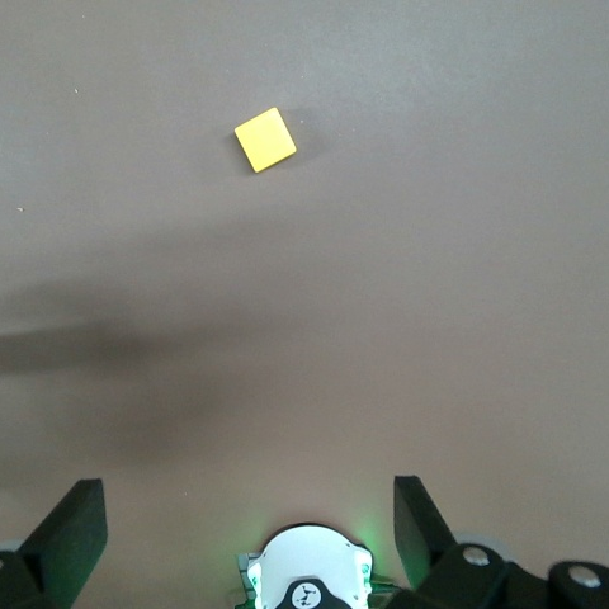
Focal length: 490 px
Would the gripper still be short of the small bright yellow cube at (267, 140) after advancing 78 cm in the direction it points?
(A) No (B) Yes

A

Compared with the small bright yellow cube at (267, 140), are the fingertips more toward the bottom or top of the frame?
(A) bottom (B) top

A

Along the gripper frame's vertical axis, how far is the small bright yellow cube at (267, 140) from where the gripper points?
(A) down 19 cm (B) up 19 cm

B

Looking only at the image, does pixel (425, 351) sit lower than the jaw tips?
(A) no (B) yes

A

